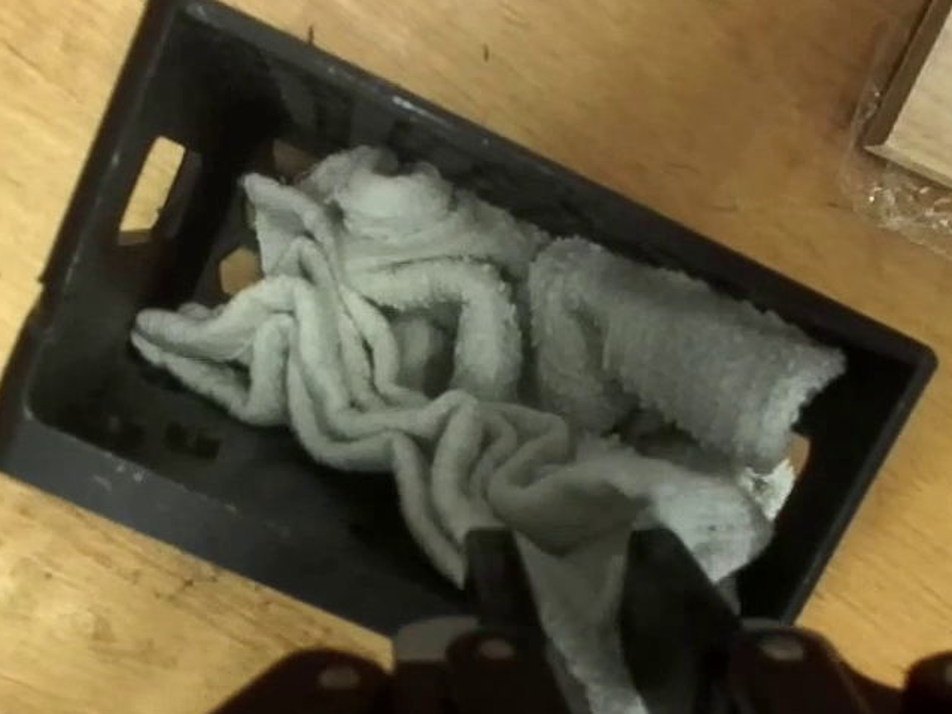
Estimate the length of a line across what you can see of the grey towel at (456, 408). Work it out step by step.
Actual span ≈ 11.1 cm
Endpoints: (241, 291), (744, 564)
Span in pixels = √((744 - 241)² + (564 - 291)²) = 572 px
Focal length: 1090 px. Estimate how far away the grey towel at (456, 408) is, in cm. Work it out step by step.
Depth = focal length × actual span / span in pixels = 1090 × 11.1 / 572 = 21.2 cm
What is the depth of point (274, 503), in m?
0.18
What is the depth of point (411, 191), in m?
0.21
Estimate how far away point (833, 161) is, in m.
0.29
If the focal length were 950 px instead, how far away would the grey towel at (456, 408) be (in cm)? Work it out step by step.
Depth = focal length × actual span / span in pixels = 950 × 11.1 / 572 = 18.4 cm
